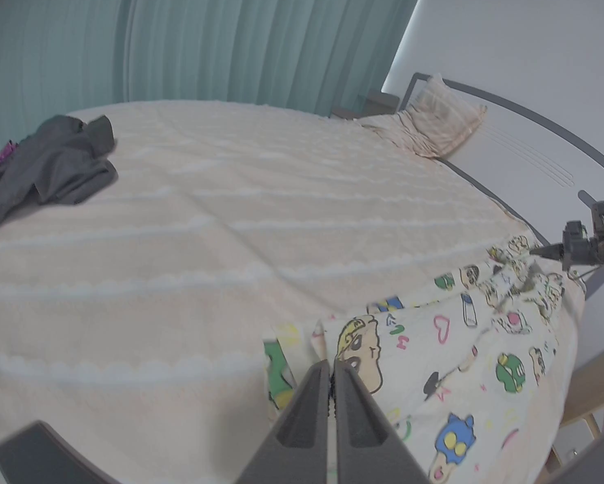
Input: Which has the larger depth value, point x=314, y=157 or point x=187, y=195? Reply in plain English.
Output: Point x=314, y=157 is the farther one.
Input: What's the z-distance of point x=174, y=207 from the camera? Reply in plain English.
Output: 0.245 m, roughly.
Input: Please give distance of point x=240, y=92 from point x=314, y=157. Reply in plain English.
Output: approx 1.085 m
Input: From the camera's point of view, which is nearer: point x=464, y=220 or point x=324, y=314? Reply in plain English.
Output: It looks like point x=324, y=314 is nearer.
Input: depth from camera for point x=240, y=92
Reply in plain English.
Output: Estimated at 1.157 m.
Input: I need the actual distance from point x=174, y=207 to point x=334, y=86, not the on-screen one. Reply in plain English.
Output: Roughly 1.579 m.
